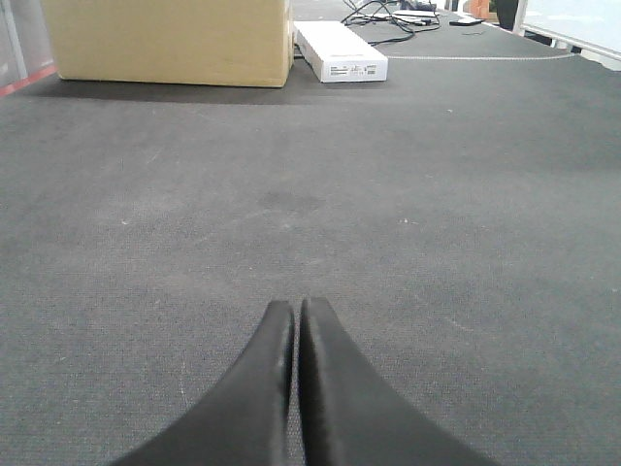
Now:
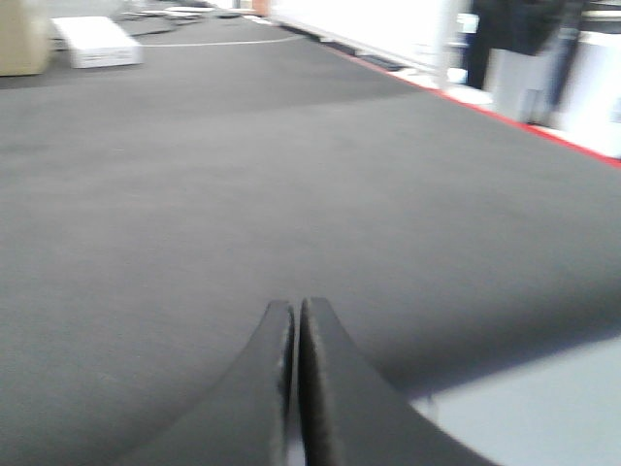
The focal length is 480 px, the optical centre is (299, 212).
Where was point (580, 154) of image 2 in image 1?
out of view
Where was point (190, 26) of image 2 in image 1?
[426, 34]
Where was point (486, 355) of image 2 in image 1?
out of view
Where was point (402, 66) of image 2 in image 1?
out of view
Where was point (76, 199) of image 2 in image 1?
[382, 317]
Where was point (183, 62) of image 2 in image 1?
[438, 81]
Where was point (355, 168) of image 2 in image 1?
out of view
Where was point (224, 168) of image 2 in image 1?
[596, 289]
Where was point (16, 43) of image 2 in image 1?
[267, 51]
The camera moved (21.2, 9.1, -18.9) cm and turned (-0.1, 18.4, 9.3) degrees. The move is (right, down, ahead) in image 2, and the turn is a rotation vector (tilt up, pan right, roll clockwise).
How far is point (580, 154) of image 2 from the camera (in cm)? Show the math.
Same point in image 1: out of view, so can't triangulate
Estimated depth ≈ 69.3 cm
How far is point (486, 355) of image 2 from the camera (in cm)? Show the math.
Same point in image 1: out of view, so can't triangulate
Estimated depth ≈ 38.7 cm
